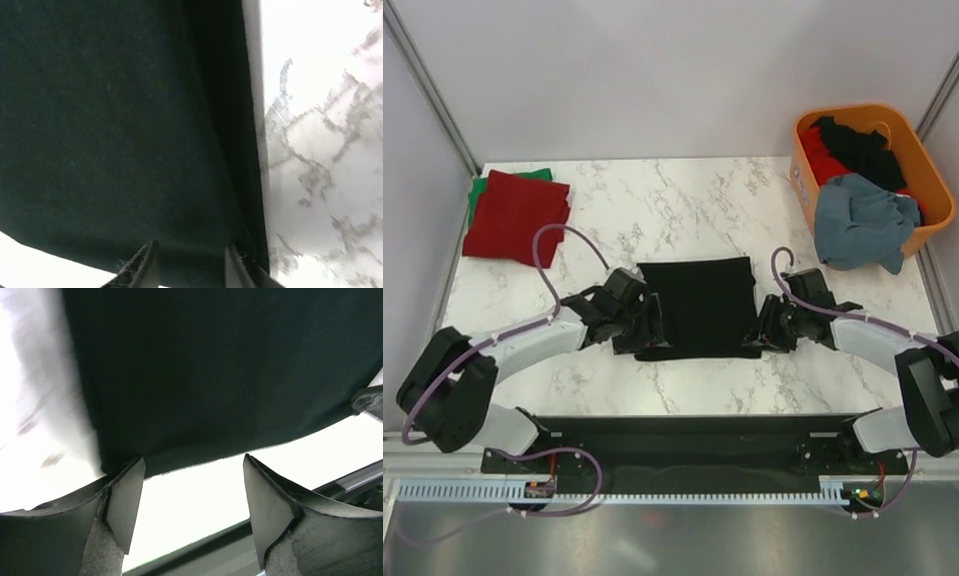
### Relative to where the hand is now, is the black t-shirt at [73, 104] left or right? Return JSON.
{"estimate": "left"}

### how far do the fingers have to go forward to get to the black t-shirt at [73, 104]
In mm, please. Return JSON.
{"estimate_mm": 46}

